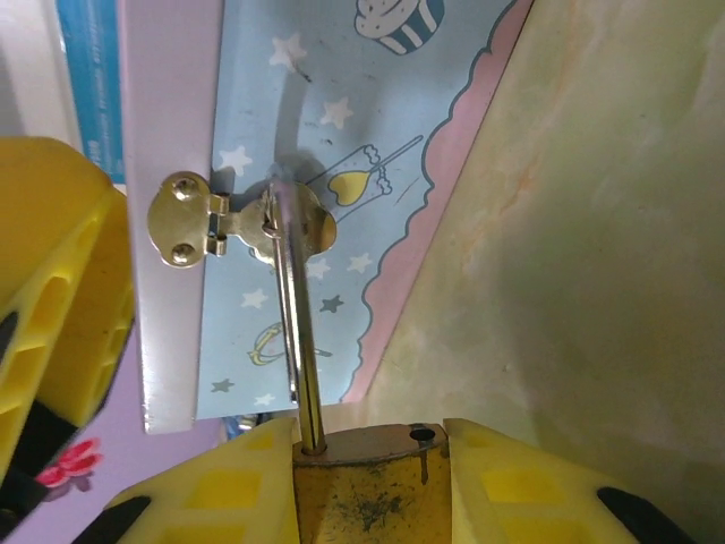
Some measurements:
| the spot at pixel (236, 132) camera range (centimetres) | 9 |
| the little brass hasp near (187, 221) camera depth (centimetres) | 9 |
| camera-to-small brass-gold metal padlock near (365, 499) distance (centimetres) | 7 |
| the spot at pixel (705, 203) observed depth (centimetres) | 6 |
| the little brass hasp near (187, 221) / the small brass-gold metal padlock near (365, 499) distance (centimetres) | 7 |
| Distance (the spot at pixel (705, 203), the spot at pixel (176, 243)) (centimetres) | 10 |
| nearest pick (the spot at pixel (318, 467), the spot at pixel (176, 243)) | spot at pixel (318, 467) |
